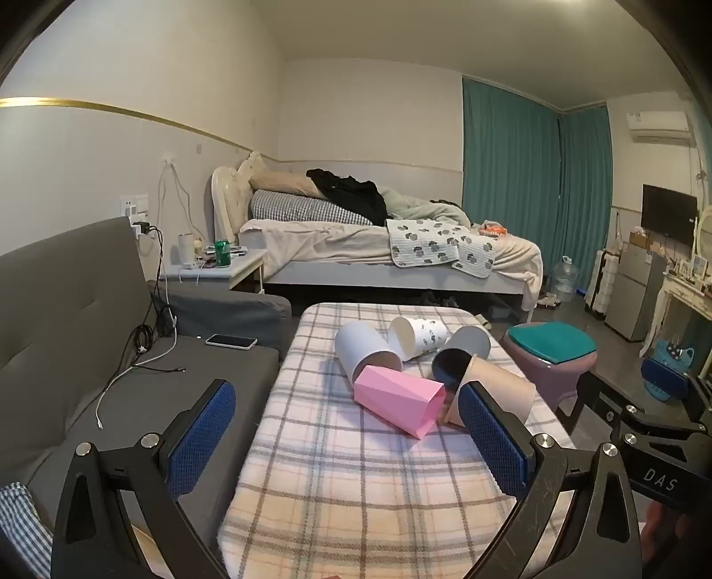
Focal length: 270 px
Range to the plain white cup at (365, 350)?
approximately 0.336m
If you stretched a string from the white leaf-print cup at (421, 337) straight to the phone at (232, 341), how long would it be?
approximately 0.642m
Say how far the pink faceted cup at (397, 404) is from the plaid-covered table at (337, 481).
approximately 0.103m
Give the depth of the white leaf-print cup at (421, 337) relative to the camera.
approximately 0.407m
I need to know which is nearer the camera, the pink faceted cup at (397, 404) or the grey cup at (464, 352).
the pink faceted cup
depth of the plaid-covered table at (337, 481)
approximately 0.226m
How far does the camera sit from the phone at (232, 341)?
approximately 0.828m
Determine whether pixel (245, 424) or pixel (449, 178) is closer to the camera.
pixel (245, 424)
